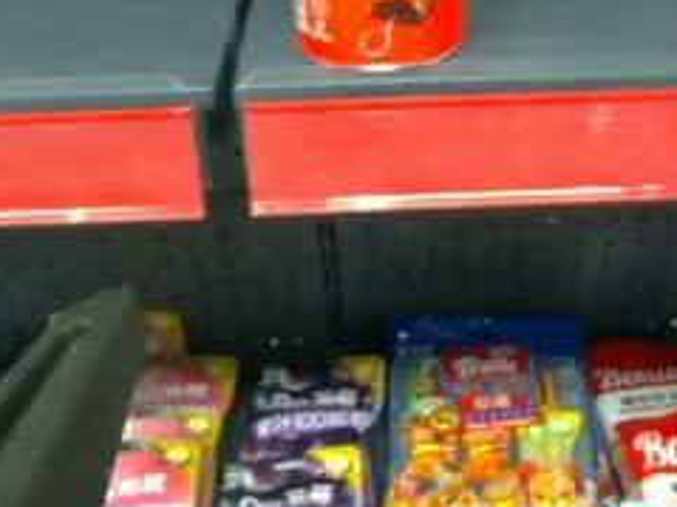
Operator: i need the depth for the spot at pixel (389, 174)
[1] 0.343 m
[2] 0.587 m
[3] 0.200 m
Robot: 1
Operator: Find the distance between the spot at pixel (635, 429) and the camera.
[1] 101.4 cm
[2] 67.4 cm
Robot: 2
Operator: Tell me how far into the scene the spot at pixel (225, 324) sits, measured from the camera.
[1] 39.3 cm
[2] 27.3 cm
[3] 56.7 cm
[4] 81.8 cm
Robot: 4
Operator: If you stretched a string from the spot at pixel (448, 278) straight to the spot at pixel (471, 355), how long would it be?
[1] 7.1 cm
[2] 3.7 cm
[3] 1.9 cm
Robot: 1
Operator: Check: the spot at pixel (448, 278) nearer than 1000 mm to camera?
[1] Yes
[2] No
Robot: 1
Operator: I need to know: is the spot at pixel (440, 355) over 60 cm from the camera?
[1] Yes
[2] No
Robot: 1
